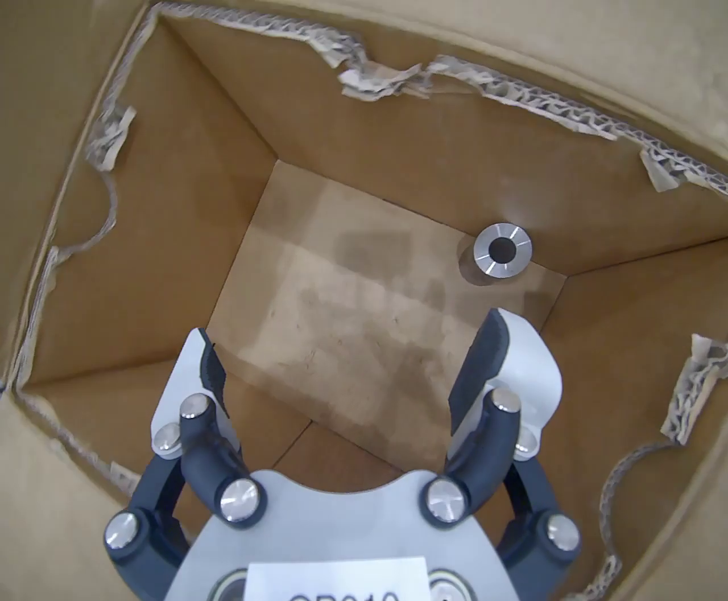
Q: Which way should the metal cylinder at (501, 251) slide to reach the farther side edge of the photo, left or right?
A: left
Q: If the camera panned left, would the metal cylinder at (501, 251)'s distance from the centre of the view grow?
A: yes
